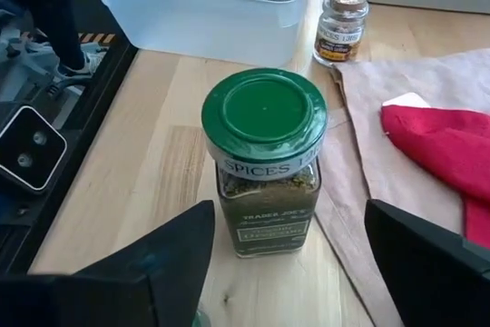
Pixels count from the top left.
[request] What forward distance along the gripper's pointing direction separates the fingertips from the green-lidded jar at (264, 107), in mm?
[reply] 8 millimeters
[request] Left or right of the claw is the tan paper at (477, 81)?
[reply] right
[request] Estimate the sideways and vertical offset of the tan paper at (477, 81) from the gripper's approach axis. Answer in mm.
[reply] 178 millimeters to the right, 33 millimeters up
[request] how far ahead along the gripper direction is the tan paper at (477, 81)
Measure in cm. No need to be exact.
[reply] 17 centimeters
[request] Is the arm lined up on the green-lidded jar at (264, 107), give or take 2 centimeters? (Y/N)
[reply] N
